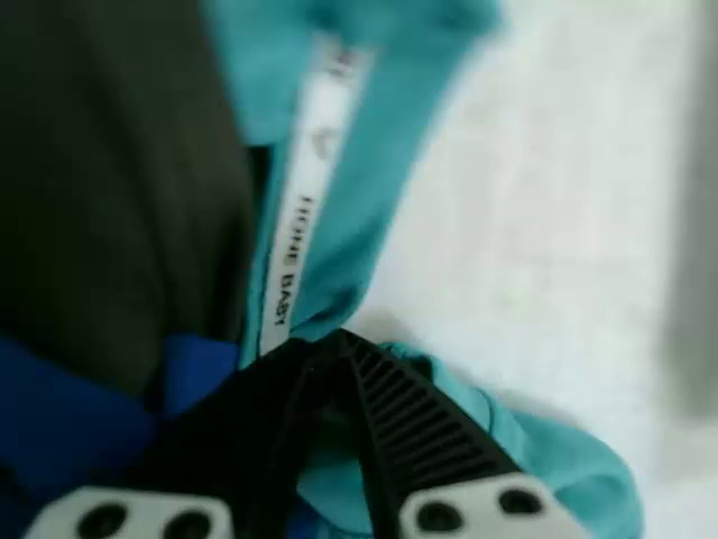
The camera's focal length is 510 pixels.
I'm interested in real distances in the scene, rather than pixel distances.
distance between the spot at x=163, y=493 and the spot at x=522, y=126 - 9 centimeters.
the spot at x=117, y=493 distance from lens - 8 centimeters.
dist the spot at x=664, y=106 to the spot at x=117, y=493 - 11 centimeters.
